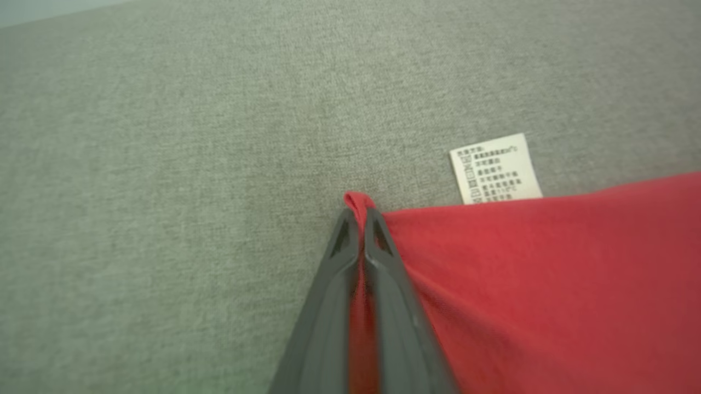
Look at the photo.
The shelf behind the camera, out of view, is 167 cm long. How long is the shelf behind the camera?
167 cm
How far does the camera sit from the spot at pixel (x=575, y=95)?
about 11.1 cm
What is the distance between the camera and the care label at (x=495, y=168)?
about 9.8 cm
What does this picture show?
A gripper's two dark jaws are pinching the corner of a red cloth with a white printed label, against a grey-green textured surface.
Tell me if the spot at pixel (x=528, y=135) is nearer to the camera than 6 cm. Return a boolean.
false
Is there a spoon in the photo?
No, there isn't.
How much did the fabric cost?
I can't tell its price from a photo.
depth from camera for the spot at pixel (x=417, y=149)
about 9.9 cm
